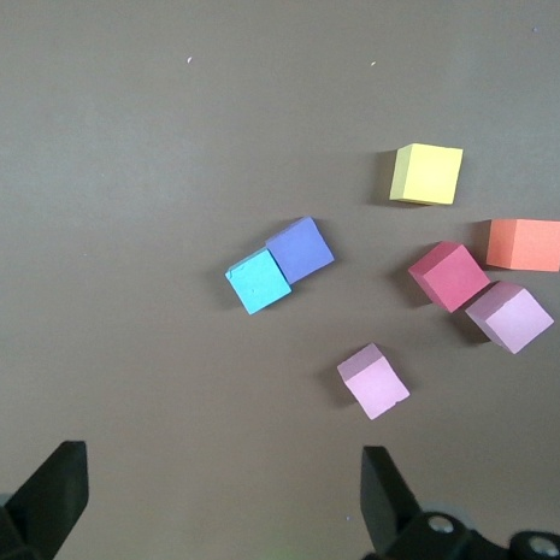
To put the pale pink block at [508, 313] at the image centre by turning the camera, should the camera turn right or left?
right
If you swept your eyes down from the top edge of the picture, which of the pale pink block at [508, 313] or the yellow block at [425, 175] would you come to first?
the yellow block
